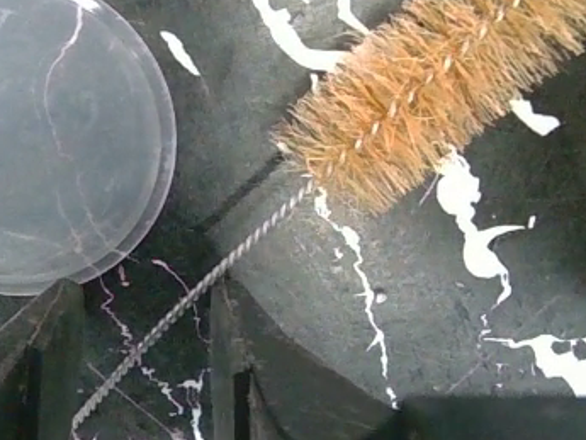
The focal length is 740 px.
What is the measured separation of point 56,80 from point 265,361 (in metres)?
0.070

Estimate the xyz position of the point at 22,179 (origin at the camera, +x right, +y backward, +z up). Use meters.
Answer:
(-0.053, -0.139, 0.008)

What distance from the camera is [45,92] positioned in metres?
0.134

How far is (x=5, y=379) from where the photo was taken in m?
0.087

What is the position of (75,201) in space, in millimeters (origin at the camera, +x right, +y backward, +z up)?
(-43, -141, 4)

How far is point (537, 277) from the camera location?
161 millimetres

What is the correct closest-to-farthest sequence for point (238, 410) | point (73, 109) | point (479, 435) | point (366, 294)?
point (479, 435)
point (238, 410)
point (73, 109)
point (366, 294)

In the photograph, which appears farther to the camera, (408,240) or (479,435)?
(408,240)

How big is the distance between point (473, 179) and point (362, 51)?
0.113 ft

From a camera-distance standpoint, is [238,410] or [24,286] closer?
[238,410]

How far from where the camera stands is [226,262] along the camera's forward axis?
150 millimetres

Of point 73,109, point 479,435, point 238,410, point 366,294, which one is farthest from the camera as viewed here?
point 366,294

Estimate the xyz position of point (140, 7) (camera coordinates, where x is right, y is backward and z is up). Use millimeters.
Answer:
(-28, -132, 39)

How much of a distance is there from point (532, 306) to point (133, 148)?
0.294ft

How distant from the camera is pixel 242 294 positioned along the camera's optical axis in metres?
0.132

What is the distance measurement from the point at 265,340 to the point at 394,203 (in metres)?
0.054

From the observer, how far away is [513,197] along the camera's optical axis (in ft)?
0.509

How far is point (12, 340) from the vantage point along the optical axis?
10.3 centimetres

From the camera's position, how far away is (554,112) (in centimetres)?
15.1

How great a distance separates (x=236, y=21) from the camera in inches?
5.35

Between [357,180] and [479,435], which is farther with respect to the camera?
[357,180]

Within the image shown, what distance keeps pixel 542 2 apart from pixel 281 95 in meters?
0.050

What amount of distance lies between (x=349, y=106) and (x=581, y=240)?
0.057 metres
